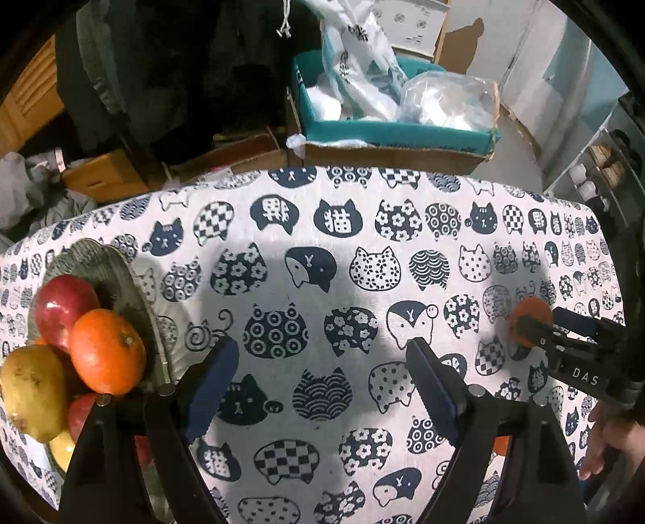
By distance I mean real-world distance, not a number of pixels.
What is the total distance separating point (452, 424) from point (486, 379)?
0.150 meters

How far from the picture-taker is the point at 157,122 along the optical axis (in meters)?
0.285

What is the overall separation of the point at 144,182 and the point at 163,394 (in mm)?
728

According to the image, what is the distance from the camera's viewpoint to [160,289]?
0.543ft

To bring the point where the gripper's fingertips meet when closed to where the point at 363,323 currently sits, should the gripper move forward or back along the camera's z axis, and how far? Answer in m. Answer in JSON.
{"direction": "forward", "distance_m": 0.037}

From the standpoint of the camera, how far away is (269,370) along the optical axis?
0.140 meters

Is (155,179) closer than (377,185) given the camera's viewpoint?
No

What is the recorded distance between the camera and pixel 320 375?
0.478ft

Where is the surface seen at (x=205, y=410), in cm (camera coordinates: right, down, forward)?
(-4.2, 5.1, 7.3)

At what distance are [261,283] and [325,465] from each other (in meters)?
0.128

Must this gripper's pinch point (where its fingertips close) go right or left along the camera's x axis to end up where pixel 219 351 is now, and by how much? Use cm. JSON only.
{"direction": "left", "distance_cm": 4.3}

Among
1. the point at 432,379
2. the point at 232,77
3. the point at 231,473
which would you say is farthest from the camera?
the point at 232,77

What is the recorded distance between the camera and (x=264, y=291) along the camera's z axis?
6.08 inches

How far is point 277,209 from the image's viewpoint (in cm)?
17.8

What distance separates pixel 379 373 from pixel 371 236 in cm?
10.4

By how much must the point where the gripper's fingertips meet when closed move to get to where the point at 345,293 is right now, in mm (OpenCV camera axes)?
(18, -20, 43)

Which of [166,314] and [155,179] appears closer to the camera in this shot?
[166,314]

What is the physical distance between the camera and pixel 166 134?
0.319 m

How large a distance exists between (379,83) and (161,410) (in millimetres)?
450

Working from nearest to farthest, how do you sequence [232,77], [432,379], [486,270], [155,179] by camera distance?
1. [432,379]
2. [486,270]
3. [232,77]
4. [155,179]

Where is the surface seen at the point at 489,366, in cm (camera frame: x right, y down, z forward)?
(14.9, 8.3, 16.9)

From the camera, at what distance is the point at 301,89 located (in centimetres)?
29.5

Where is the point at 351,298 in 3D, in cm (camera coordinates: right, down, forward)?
(2.2, 1.8, 17.3)

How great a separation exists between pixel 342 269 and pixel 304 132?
0.786ft

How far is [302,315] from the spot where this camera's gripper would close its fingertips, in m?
0.027

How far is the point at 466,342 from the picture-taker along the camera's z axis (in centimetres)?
17.5

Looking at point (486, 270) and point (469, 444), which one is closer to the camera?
point (469, 444)
